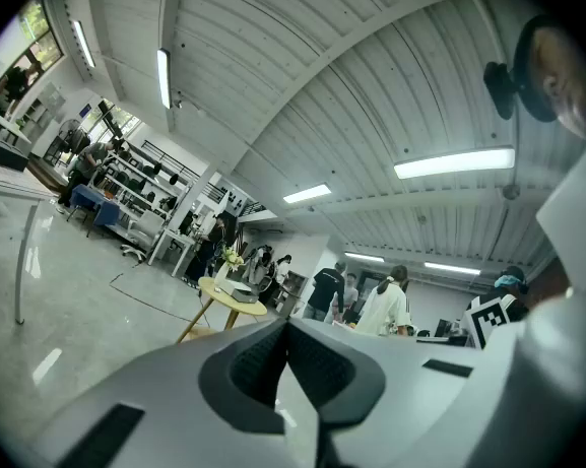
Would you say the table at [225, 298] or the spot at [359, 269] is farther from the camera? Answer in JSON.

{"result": "spot at [359, 269]"}

